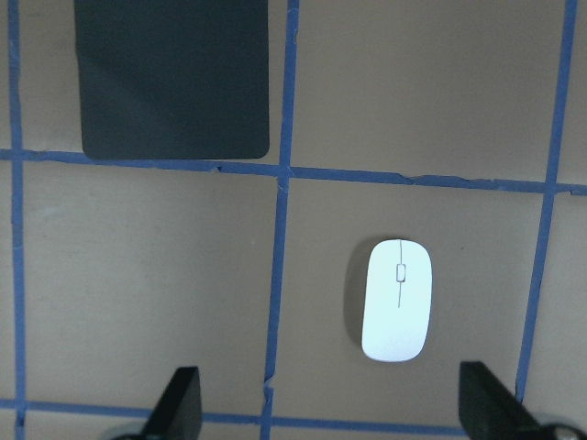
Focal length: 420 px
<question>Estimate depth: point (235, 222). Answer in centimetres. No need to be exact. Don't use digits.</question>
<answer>Thirty-eight centimetres</answer>
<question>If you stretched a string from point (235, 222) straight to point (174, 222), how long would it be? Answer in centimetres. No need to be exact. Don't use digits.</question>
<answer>Five centimetres</answer>
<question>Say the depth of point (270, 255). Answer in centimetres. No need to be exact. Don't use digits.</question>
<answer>Thirty-nine centimetres</answer>
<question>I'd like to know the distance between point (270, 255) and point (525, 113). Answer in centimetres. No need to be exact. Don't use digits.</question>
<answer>Twenty-six centimetres</answer>
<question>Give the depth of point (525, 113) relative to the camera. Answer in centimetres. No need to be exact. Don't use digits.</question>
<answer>Thirty-seven centimetres</answer>
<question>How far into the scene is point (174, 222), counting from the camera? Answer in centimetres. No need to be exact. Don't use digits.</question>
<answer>Thirty-eight centimetres</answer>
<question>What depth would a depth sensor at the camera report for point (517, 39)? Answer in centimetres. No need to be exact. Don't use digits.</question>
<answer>Thirty-six centimetres</answer>
